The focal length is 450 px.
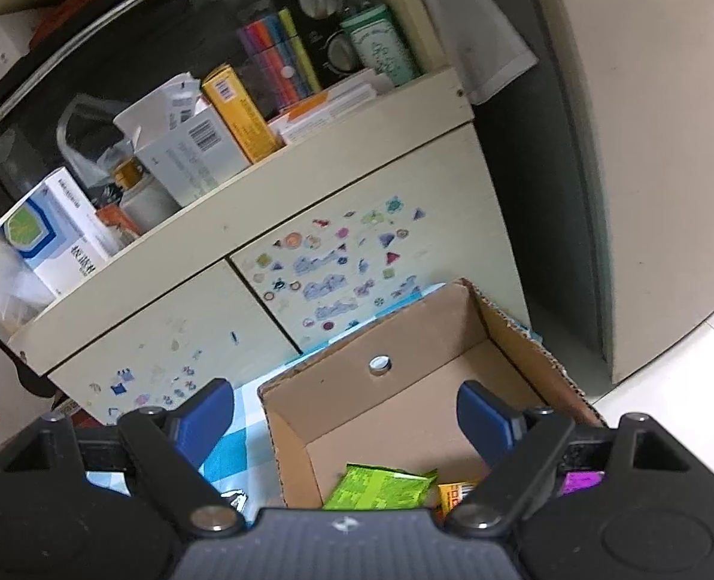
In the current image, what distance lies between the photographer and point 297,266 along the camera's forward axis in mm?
426

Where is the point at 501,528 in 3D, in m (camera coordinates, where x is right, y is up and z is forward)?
(0.021, -0.034, 0.055)

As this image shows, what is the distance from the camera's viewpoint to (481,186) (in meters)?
0.43

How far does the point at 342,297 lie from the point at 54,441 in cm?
39.3

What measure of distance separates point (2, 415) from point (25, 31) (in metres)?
1.14

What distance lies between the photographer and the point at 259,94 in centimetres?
40.3

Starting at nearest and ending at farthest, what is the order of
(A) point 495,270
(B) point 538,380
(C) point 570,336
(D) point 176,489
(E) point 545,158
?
(D) point 176,489 < (B) point 538,380 < (E) point 545,158 < (A) point 495,270 < (C) point 570,336

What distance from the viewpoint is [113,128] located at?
1.320ft

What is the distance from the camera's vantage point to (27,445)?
6.6 cm

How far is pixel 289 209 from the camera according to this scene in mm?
394

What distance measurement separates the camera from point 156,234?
1.216 feet

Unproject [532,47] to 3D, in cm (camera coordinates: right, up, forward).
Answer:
(16.6, 22.6, 35.0)

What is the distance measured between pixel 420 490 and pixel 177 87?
33.4 cm

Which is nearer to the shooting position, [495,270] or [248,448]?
[248,448]

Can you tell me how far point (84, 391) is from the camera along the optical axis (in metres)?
0.43

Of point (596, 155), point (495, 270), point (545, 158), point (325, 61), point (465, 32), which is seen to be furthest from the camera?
point (495, 270)

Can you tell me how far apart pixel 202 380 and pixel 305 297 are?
15.4 cm

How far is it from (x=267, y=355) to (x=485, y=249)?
0.26 metres

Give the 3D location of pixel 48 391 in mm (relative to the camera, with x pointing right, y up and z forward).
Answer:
(-829, -279, 969)

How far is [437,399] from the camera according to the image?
0.35 m

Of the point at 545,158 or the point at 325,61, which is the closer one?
the point at 325,61

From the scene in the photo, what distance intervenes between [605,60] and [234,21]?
34.0 centimetres

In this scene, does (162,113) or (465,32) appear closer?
(162,113)
